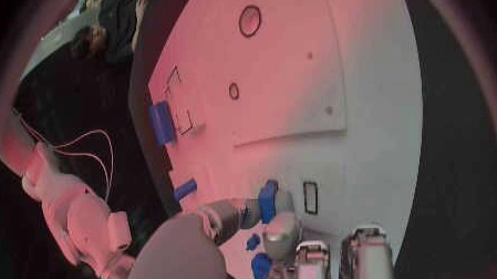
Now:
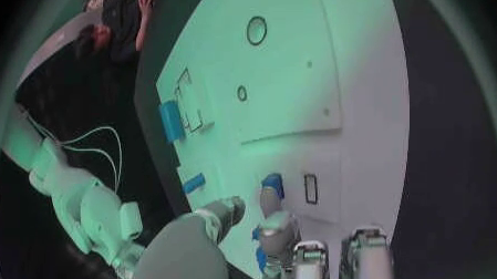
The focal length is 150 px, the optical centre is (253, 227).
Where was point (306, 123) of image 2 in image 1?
[306, 123]
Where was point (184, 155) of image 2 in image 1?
[175, 159]
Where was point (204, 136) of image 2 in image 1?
[195, 138]
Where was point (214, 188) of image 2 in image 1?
[206, 194]
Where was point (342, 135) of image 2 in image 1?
[347, 138]
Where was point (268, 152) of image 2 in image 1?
[263, 156]
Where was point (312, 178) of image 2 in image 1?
[312, 186]
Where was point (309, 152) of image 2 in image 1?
[309, 156]
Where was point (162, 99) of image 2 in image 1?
[153, 99]
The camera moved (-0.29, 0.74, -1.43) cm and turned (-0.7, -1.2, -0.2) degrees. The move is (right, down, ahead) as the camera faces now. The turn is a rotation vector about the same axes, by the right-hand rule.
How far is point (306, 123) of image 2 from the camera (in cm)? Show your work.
In image 1: (306, 123)
Lens distortion: too large to triangulate
Estimated depth ≈ 10.5 cm
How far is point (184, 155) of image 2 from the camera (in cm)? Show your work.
In image 1: (175, 159)
Lens distortion: too large to triangulate
Estimated depth ≈ 27.0 cm
